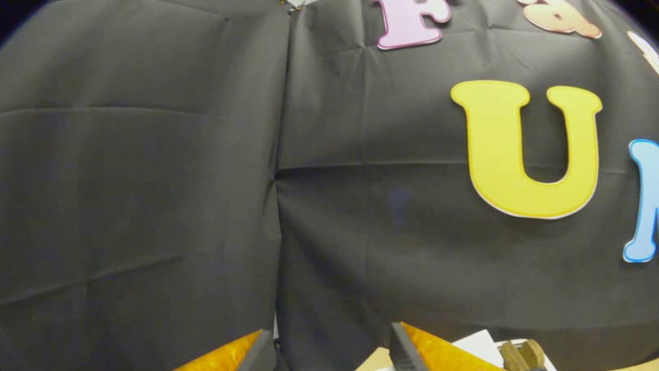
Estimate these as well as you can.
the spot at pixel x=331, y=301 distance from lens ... 710mm
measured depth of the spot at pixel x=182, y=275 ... 550mm
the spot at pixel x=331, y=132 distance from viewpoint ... 733mm
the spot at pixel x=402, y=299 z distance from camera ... 582mm
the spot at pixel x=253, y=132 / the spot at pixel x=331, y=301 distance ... 622mm
